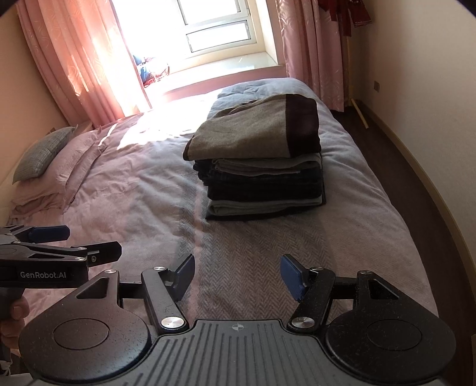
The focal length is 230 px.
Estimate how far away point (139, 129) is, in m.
1.110
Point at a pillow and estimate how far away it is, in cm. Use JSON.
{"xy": [47, 189], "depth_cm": 84.3}
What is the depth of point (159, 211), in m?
0.666
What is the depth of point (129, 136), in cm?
108.6
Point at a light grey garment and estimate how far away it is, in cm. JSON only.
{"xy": [247, 166], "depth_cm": 46.9}
